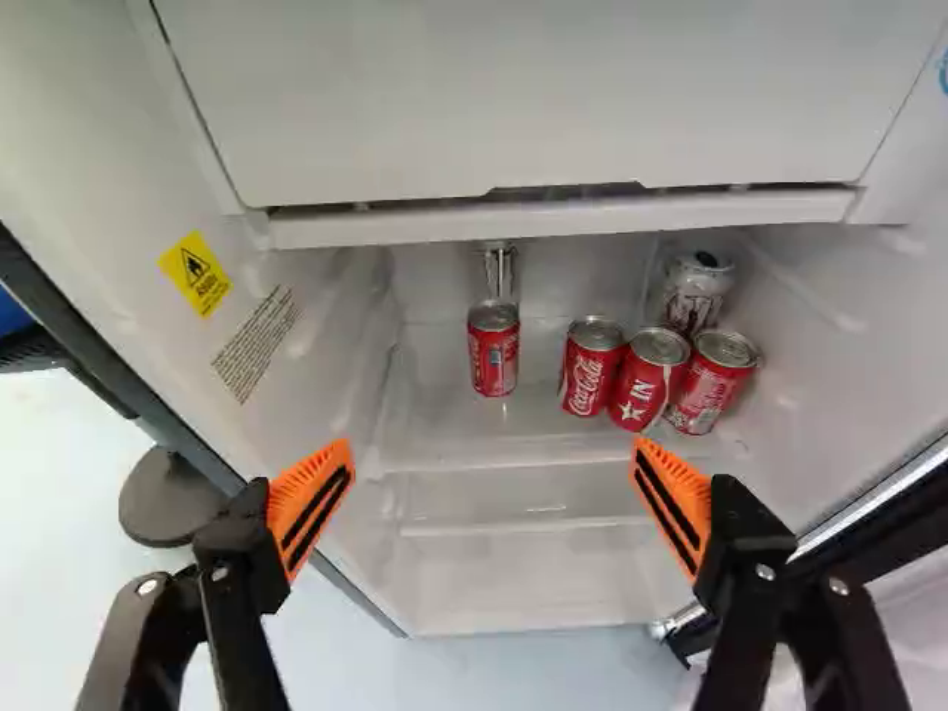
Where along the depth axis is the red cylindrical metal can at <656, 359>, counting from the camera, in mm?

It's 319 mm away.

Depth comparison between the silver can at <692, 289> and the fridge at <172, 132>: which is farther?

the silver can

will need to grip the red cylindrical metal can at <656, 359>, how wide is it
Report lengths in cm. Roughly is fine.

roughly 5 cm

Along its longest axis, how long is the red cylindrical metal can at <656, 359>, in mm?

Looks like 110 mm.

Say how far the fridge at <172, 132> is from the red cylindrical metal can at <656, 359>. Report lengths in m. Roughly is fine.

Roughly 0.35 m in a straight line.

